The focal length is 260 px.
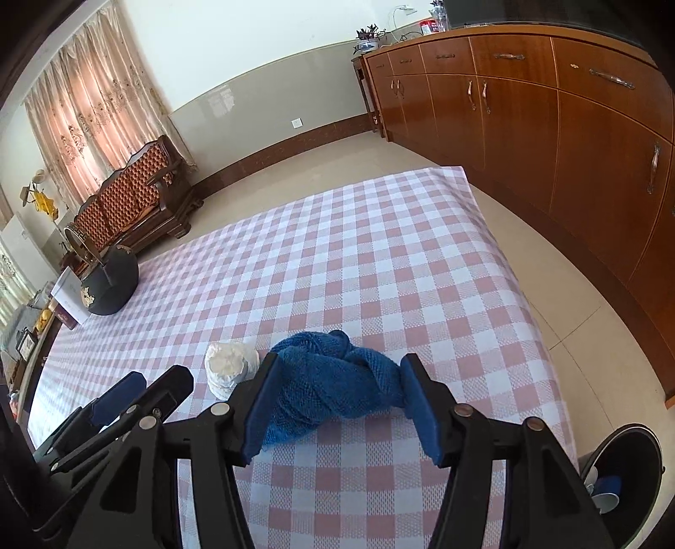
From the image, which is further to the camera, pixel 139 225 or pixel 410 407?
pixel 139 225

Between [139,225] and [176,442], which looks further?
[139,225]

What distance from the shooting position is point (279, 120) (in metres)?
1.985

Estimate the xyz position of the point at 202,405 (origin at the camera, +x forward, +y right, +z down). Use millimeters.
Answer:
(175, -112, 93)

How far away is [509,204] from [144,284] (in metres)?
1.226

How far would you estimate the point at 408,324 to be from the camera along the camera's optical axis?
0.565 feet

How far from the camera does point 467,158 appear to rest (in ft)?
3.321

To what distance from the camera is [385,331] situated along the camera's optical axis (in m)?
0.174

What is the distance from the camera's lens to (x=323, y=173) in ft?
5.579

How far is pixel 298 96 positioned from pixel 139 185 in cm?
172.7

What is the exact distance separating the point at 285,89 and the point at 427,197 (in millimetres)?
2358

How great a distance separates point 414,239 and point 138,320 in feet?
1.279

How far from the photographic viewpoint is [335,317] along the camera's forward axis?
0.642ft

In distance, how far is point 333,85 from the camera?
183.6cm

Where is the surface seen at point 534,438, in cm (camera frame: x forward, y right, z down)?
(5.4, 6.1, 4.6)

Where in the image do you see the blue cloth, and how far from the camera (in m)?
(333, 380), 0.117 m

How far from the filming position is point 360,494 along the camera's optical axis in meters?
0.107

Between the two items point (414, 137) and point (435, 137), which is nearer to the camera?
point (435, 137)
